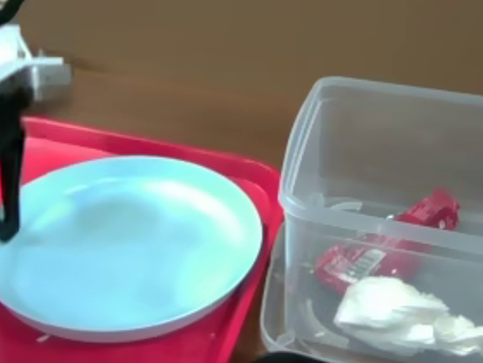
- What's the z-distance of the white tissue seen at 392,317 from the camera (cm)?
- 29.5 cm
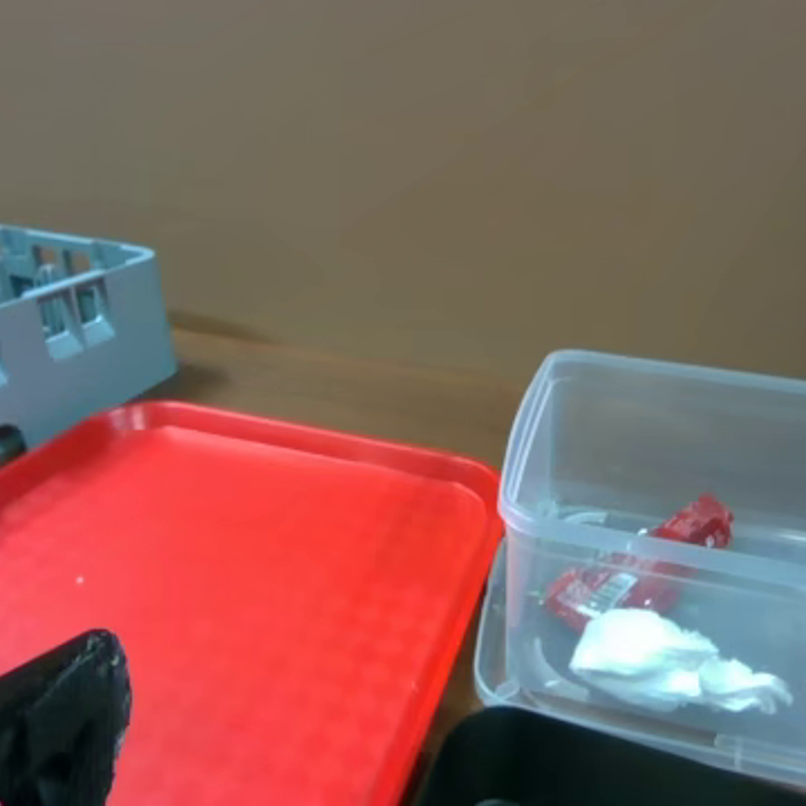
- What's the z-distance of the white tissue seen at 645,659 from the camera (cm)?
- 29.5 cm
